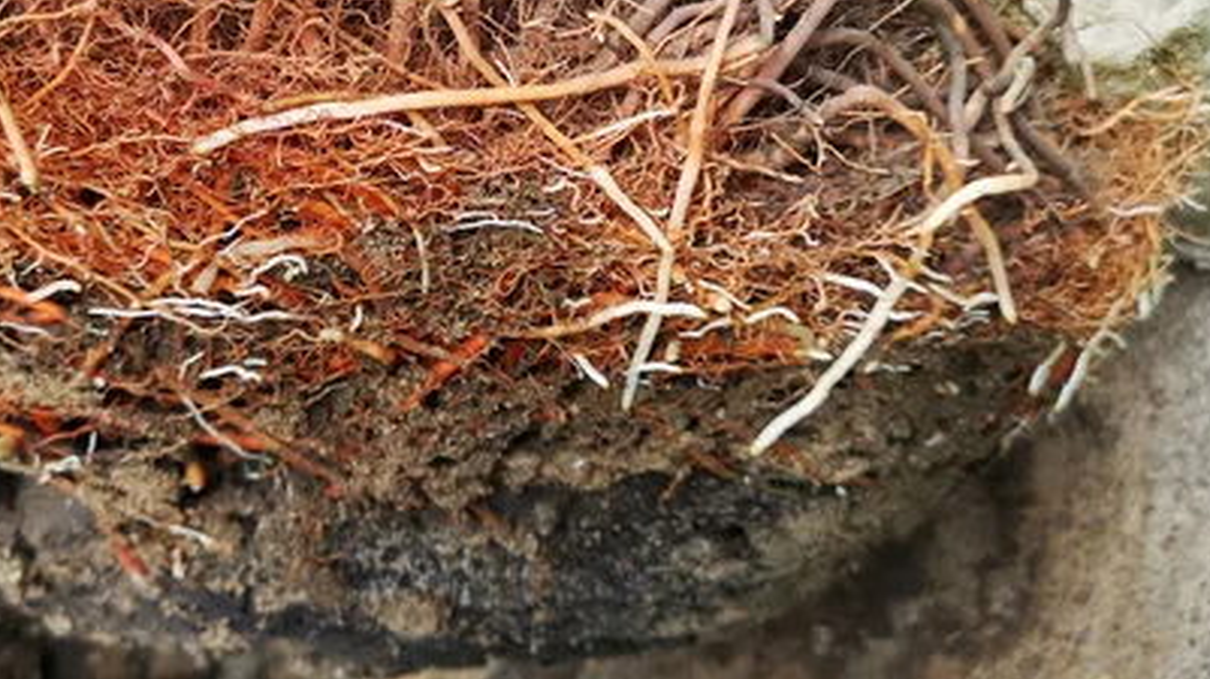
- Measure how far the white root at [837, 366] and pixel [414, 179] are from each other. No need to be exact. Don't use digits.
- Nine centimetres
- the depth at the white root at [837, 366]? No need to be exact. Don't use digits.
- Forty-three centimetres
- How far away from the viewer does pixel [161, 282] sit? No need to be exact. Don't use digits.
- Forty-two centimetres
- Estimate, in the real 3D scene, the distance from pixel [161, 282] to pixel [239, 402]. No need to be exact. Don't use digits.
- Five centimetres
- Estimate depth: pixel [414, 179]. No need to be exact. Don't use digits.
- Forty-one centimetres
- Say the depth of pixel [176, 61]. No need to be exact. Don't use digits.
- Forty centimetres
